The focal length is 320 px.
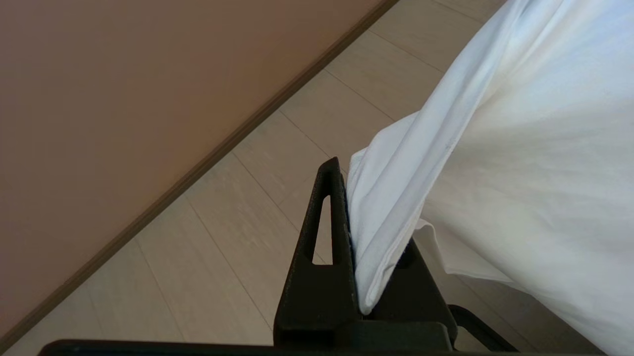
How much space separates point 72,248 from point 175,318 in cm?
34.4

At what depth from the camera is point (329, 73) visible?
1.003 metres

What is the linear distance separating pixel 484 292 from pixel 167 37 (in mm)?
845

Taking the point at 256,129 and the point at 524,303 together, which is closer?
the point at 524,303

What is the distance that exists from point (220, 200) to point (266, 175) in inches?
6.02

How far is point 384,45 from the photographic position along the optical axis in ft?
3.199

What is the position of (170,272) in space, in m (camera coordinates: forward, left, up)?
(0.882, 0.406, -0.242)

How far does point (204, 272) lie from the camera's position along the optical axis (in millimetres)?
852

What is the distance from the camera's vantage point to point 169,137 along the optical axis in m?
0.836

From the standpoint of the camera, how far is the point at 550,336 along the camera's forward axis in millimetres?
594

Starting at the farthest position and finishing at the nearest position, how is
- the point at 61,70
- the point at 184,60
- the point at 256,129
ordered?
the point at 256,129
the point at 184,60
the point at 61,70

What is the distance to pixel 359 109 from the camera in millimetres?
918

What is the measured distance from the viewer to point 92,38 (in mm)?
590

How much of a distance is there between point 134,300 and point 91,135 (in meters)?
0.465

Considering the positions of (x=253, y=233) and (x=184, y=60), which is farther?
(x=253, y=233)

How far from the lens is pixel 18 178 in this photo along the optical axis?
2.177ft

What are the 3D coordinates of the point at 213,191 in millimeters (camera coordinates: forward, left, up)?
(951, 309, -20)

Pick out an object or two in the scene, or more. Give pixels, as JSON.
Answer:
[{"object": "duvet", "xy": [520, 149]}]
